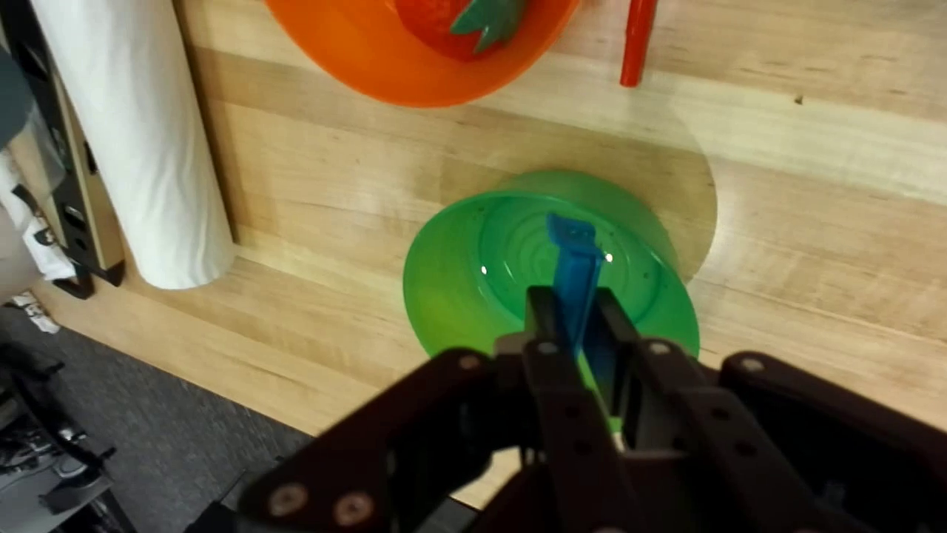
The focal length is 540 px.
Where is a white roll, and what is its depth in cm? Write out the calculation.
Position in the image: (140, 148)
Edges: (91, 153), (199, 110)
Size in the image = √((199 − 91)² + (153 − 110)²) = 116 px
Real size ≈ 6.3 cm
Distance from the camera = focal length × real size ÷ size in the image = 540 × 6.3 ÷ 116 = 29.3 cm
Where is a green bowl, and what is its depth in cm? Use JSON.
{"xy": [454, 274], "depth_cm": 26.7}
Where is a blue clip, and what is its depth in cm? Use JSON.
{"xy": [575, 258], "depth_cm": 14.9}
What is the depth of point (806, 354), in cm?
23.5
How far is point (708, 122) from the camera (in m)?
0.199
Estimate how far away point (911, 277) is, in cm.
20.0
